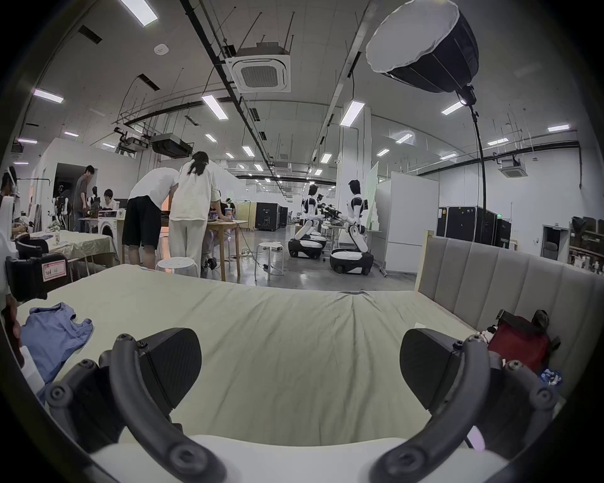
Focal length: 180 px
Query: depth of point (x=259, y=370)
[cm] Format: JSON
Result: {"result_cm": 36.1}
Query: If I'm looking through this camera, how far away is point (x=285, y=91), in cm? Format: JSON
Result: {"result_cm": 260.7}
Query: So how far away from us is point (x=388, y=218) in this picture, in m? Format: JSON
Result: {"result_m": 2.873}
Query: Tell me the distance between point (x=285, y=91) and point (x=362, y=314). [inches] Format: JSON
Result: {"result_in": 147.1}
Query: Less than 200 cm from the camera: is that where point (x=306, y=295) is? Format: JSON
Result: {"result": true}
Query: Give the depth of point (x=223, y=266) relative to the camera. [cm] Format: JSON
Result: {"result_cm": 169.8}
